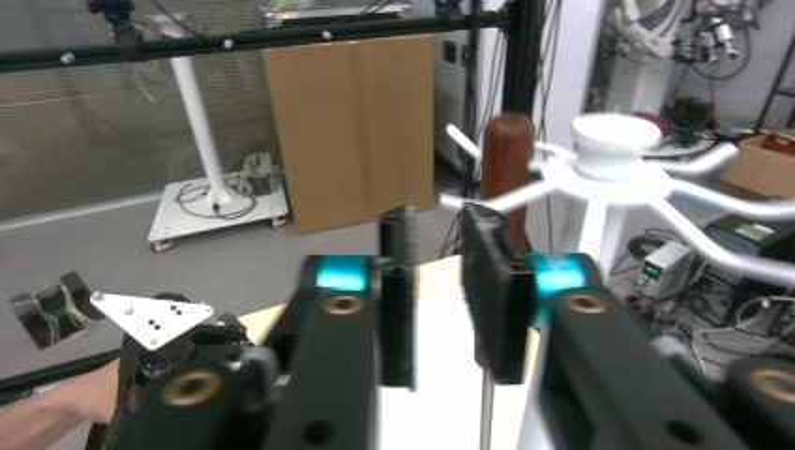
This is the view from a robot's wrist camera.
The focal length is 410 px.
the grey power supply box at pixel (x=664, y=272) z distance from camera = 1.484m
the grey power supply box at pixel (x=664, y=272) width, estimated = 0.168m
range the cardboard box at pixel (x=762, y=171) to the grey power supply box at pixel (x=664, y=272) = 1.089m
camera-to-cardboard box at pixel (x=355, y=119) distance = 1.850m
